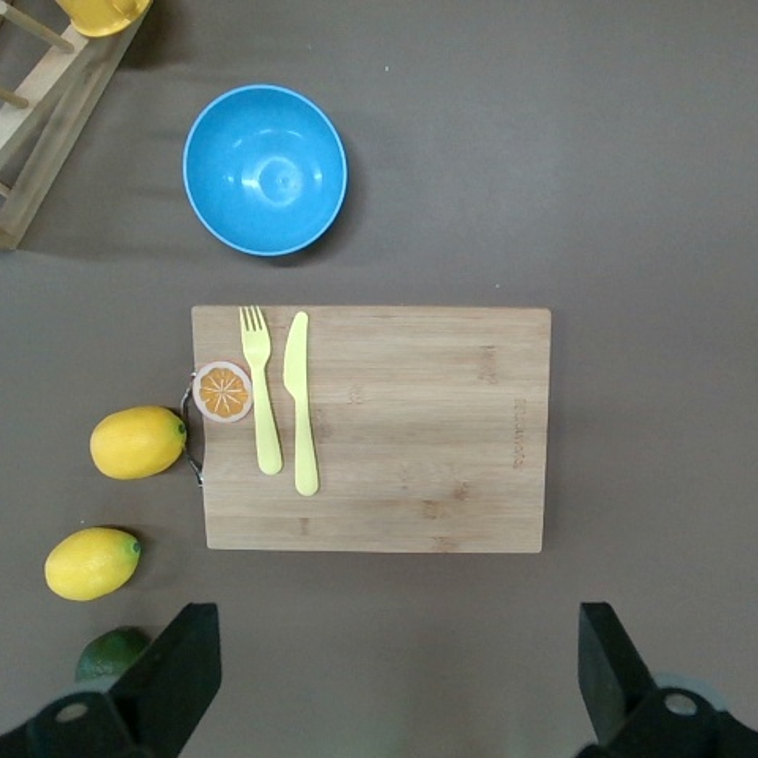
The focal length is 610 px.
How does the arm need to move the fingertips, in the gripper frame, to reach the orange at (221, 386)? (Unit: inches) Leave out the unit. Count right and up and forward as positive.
-7.5, 1.0, 15.9
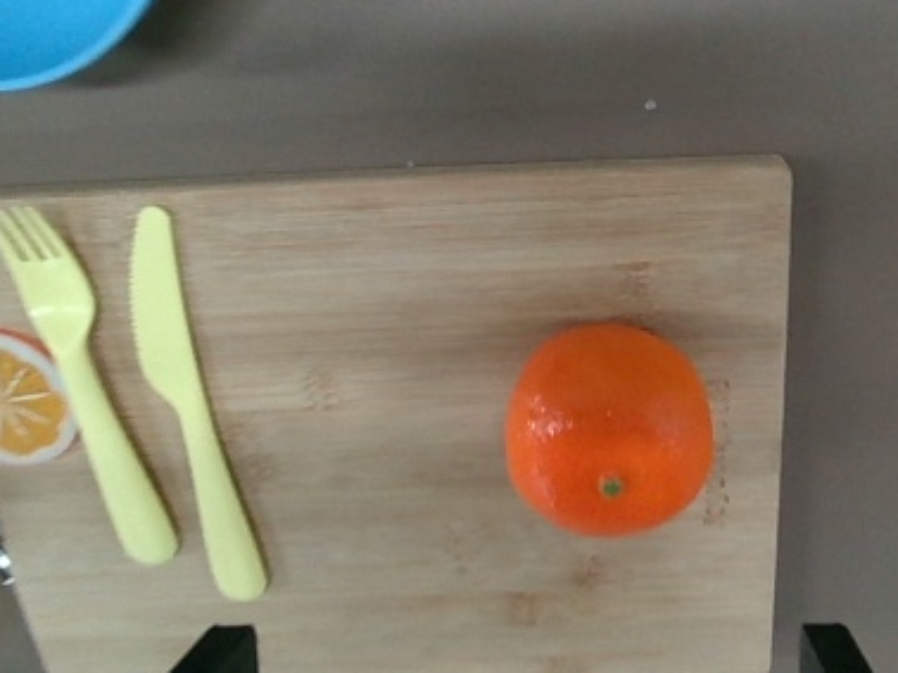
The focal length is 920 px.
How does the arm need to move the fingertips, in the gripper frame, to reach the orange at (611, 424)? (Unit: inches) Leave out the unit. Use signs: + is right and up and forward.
0.7, 0.4, 5.3
